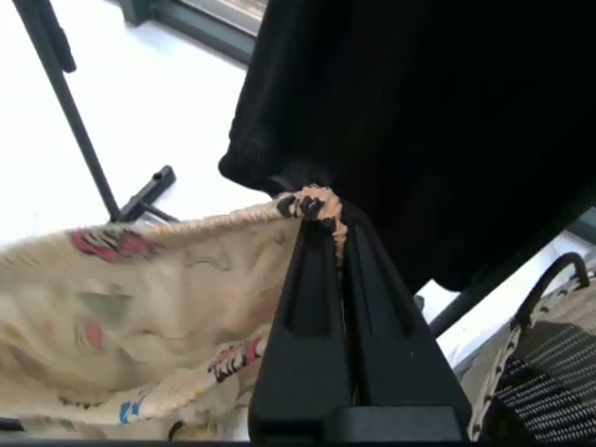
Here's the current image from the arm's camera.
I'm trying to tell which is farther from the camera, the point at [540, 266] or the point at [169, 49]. The point at [169, 49].
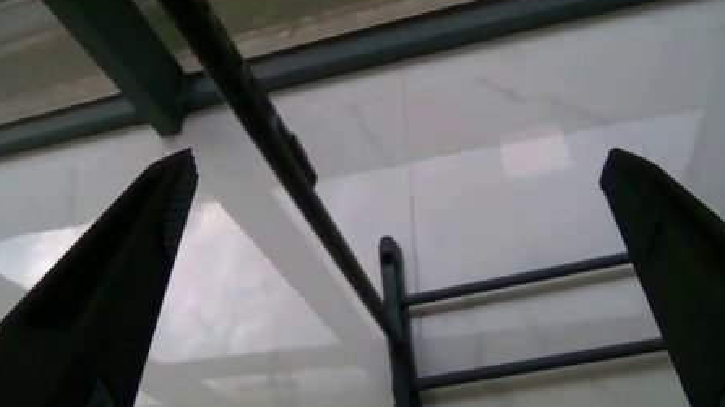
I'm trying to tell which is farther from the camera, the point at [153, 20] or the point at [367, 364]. The point at [153, 20].
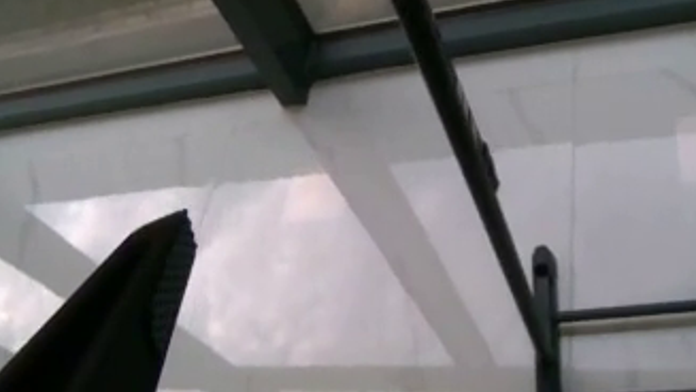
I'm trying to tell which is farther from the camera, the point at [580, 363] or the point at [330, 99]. The point at [330, 99].
